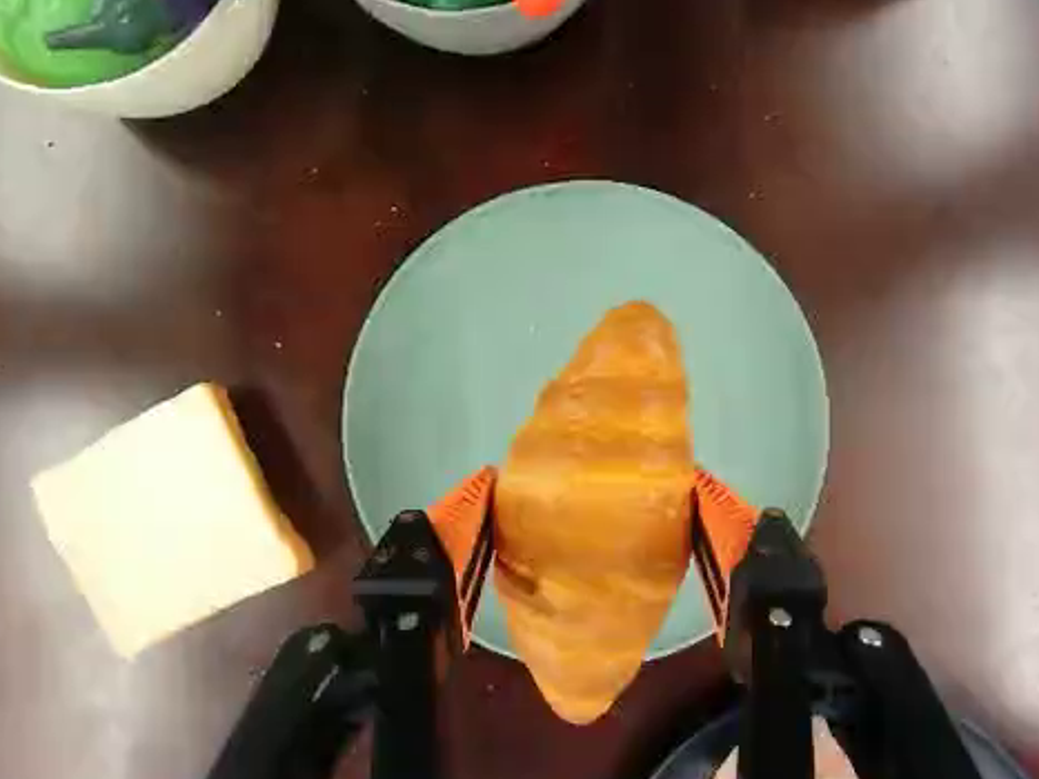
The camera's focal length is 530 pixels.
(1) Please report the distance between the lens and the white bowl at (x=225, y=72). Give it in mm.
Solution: Approximately 267 millimetres.
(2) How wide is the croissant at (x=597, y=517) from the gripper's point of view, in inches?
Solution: Around 2.3 inches, I'd say.
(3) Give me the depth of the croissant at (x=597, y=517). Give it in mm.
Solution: Approximately 151 millimetres.
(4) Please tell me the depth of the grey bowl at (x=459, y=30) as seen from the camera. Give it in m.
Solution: The grey bowl at (x=459, y=30) sits about 0.250 metres away.
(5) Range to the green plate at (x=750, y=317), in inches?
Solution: Looks like 11.4 inches.
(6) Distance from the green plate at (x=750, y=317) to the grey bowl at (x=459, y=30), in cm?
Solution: 20.2 centimetres
